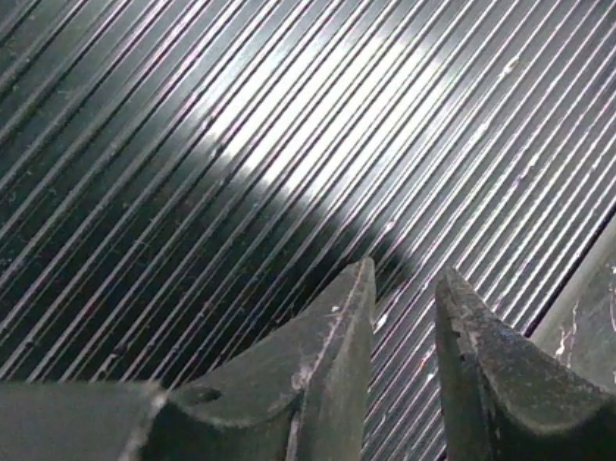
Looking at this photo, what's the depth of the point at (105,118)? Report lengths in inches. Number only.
4.7
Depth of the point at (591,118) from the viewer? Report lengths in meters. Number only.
0.163
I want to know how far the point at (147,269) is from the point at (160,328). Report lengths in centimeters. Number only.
1.3
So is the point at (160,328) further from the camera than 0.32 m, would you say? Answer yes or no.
No.
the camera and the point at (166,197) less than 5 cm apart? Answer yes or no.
No.
